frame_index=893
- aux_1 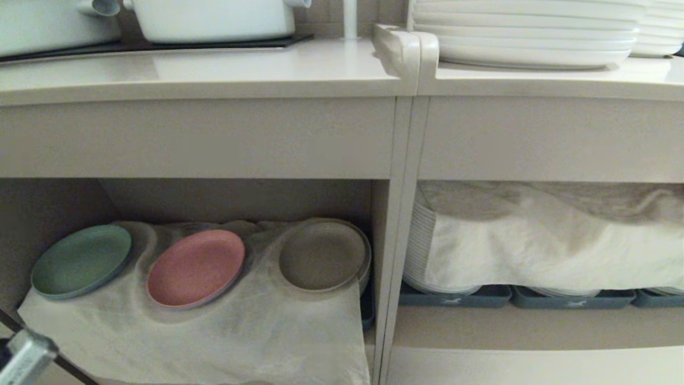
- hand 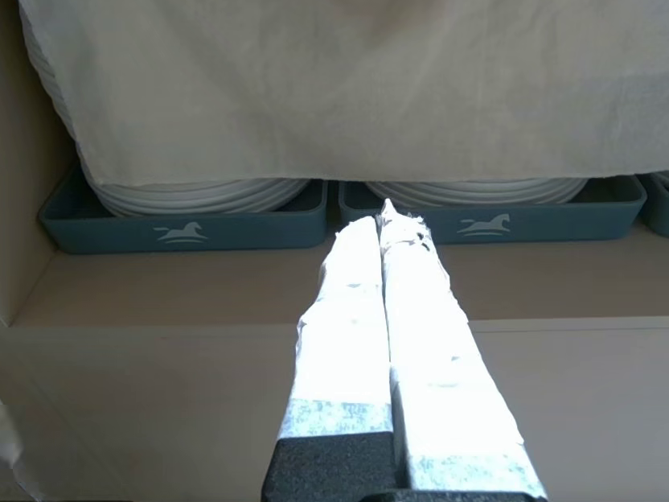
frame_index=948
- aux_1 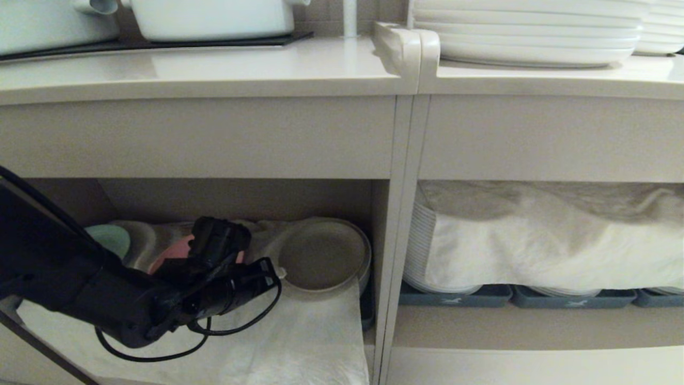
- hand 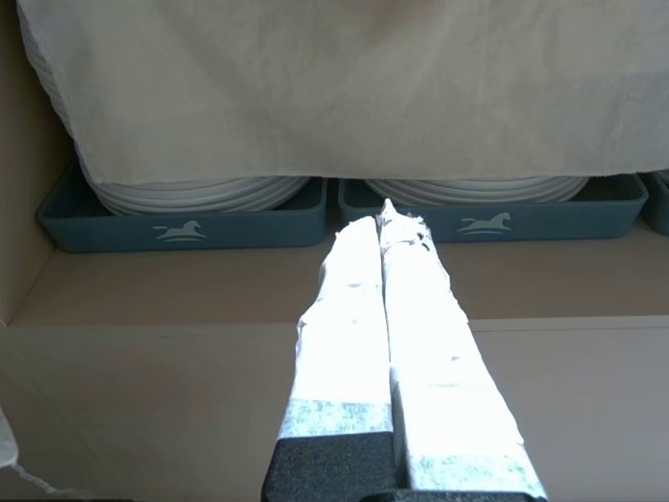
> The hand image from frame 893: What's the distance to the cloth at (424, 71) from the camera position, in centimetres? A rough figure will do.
Looks like 34 centimetres.
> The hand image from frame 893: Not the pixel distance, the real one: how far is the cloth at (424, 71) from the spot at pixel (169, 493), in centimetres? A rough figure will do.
Close to 56 centimetres.
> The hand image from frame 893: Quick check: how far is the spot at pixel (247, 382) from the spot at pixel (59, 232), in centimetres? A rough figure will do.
About 21 centimetres apart.
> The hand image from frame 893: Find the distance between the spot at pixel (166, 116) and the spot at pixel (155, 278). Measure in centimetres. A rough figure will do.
About 14 centimetres, straight-line.
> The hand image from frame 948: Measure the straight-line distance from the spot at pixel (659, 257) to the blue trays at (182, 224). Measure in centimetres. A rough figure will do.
Around 40 centimetres, point to point.
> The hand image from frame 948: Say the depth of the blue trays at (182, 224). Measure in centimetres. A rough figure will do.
Estimated at 44 centimetres.
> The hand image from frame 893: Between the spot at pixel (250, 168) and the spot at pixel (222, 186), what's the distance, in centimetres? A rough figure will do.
Approximately 3 centimetres.
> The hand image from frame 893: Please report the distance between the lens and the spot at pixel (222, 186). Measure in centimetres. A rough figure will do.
Its depth is about 42 centimetres.
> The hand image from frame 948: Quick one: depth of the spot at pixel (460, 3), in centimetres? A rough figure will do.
31 centimetres or so.
